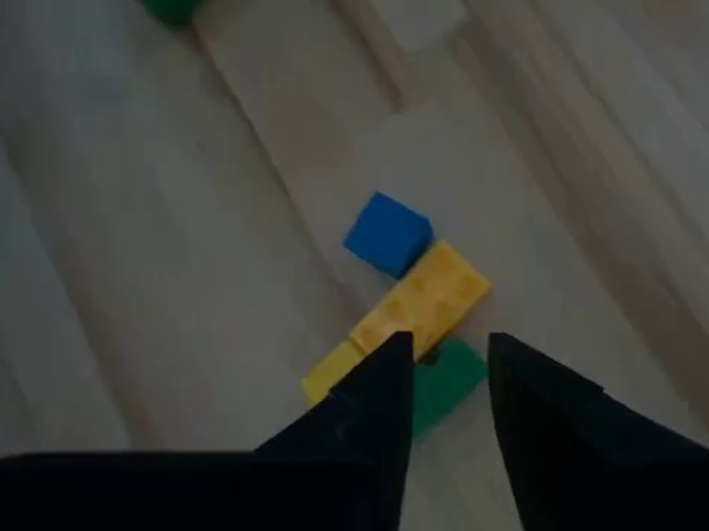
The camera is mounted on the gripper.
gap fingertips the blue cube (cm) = 12
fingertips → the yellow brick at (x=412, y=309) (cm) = 11
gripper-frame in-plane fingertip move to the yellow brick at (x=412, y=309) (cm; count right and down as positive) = [-1, 4]
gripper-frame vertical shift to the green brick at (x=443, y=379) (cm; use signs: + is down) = 6
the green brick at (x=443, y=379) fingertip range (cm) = 10
